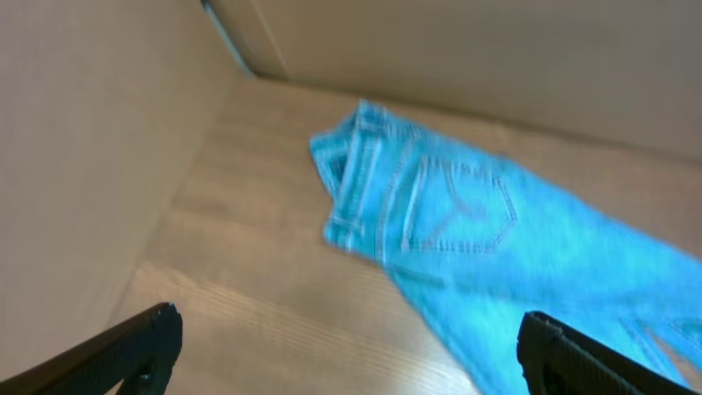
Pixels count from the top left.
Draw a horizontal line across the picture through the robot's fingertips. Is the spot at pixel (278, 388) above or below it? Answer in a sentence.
In the picture, the spot at pixel (278, 388) is below the robot's fingertips.
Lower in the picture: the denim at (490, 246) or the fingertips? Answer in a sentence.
The fingertips are lower in the picture.
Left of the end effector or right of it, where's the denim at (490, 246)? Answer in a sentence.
Compared with the jaws, the denim at (490, 246) is off to the right.
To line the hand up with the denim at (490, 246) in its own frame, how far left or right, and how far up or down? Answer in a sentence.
To center the denim at (490, 246) on the tool axis, the gripper moves 189 mm to the right and 200 mm down.
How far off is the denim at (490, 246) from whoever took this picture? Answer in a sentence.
The z-distance from the camera to the denim at (490, 246) is 484 mm.
